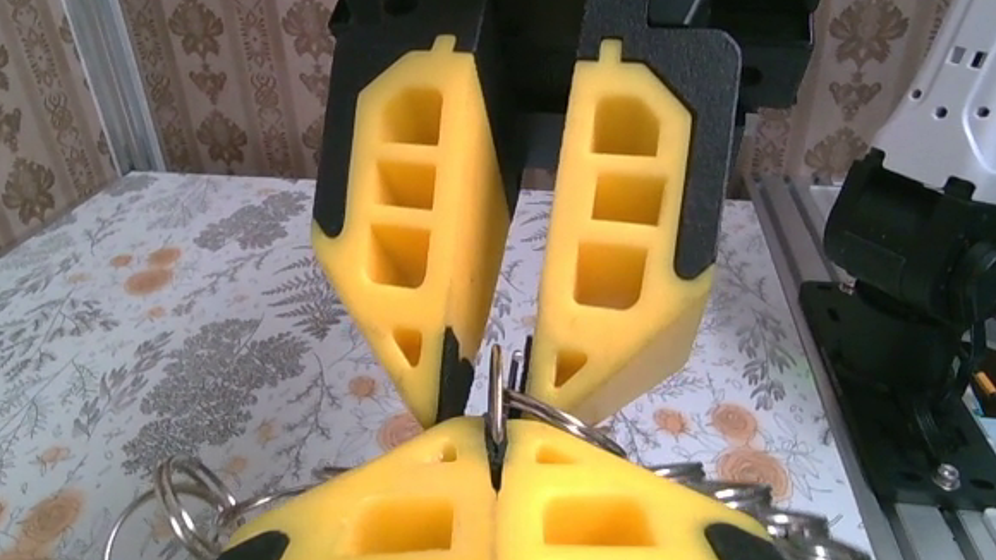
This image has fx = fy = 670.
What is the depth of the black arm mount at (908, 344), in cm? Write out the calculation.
Real size ≈ 17.3 cm
Endpoints: (907, 501), (911, 180)
Apparent size = √((911 - 907)² + (501 - 180)²) = 321 px
Distance from the camera = focal length · real size / apparent size = 670 · 17.3 / 321 = 36.1 cm
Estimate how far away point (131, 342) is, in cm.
50.6
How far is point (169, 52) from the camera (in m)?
0.781
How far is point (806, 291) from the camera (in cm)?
51.3
